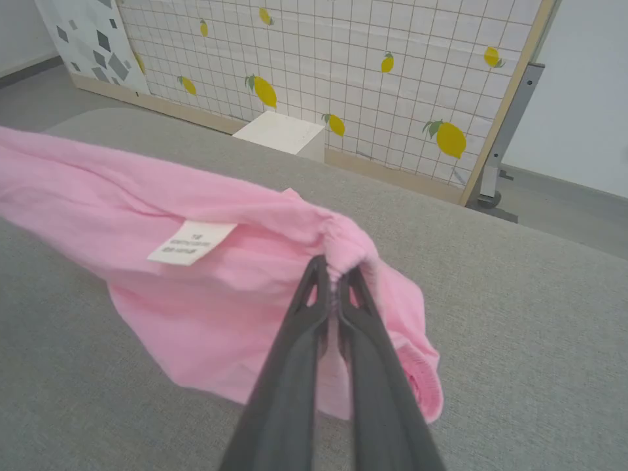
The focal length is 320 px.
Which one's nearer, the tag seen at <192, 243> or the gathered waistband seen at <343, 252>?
The gathered waistband.
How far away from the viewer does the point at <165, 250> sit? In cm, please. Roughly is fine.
12 centimeters.
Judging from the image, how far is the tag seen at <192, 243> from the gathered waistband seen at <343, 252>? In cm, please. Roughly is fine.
6 centimeters.
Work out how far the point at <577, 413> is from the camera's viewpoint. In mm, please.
254 millimeters.
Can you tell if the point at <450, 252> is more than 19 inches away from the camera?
No.
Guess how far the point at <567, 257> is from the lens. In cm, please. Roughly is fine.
38 centimeters.
